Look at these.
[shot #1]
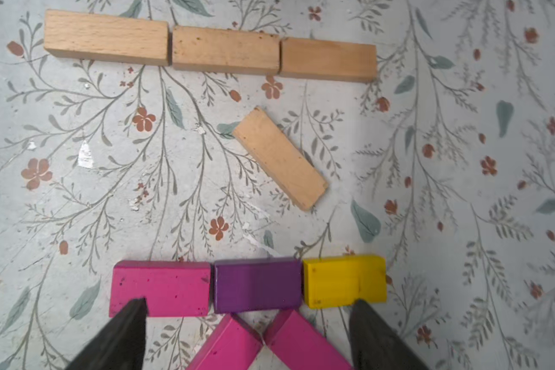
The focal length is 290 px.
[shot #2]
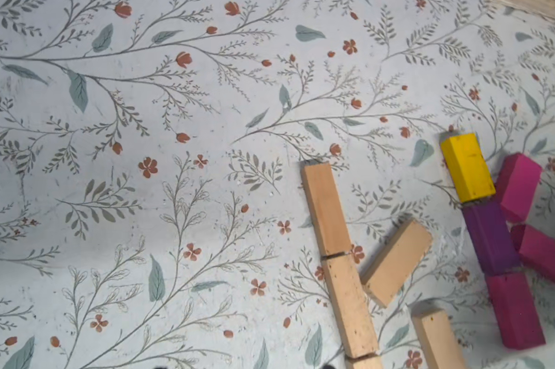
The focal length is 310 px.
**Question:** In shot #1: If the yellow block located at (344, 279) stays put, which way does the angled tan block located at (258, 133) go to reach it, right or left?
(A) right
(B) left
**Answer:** (A) right

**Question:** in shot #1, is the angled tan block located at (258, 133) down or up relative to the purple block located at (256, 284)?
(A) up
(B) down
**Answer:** (A) up

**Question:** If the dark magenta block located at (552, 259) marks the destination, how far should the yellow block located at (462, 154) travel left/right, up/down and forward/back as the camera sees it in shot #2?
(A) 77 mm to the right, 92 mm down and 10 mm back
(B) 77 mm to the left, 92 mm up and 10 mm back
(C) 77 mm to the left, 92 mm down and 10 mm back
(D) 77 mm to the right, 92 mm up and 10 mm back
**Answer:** (A) 77 mm to the right, 92 mm down and 10 mm back

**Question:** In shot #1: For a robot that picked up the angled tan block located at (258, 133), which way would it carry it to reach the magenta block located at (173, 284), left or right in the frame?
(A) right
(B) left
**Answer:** (B) left

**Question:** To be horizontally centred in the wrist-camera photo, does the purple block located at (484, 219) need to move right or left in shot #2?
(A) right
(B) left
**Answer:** (B) left

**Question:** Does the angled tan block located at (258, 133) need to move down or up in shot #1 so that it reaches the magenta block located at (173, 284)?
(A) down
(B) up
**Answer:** (A) down

